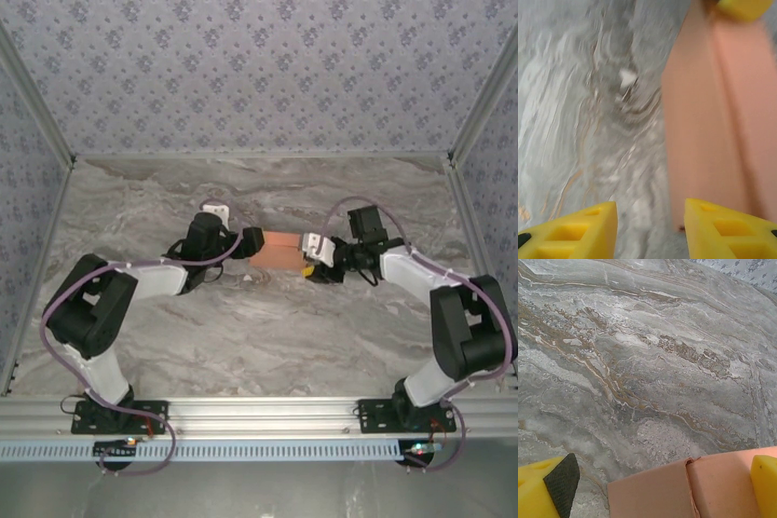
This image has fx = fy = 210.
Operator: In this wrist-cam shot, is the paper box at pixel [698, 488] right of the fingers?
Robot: Yep
